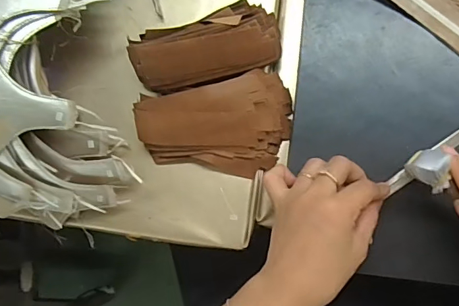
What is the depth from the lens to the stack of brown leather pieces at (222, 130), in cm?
40.4
